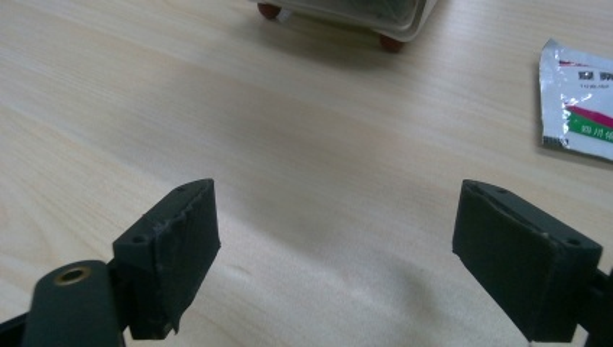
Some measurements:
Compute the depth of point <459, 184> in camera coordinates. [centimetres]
Approximately 14.4 cm
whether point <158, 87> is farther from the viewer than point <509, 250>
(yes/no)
Yes
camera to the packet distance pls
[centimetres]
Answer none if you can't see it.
Approximately 16.3 cm
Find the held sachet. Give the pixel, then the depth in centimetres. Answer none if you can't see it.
none
